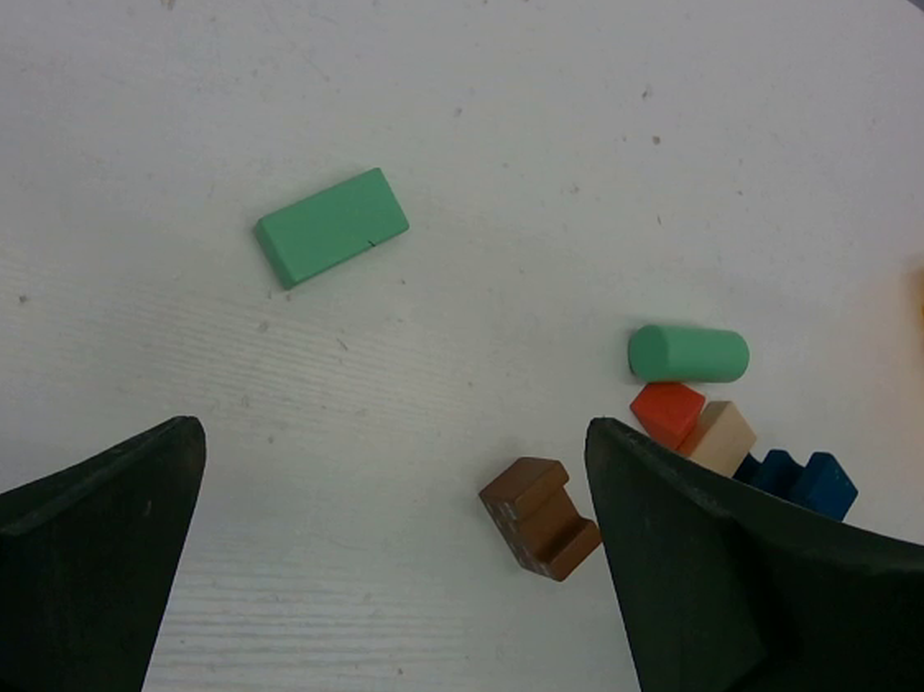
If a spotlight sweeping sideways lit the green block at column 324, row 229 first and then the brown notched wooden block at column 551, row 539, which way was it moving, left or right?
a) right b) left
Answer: a)
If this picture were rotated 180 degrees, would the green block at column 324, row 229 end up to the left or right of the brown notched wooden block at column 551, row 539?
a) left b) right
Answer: b)
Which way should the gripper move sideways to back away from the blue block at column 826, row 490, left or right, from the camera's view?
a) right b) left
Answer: b)
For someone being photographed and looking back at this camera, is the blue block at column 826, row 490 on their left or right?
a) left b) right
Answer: a)
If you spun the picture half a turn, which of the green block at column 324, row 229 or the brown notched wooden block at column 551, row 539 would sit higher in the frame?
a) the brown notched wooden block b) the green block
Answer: a)
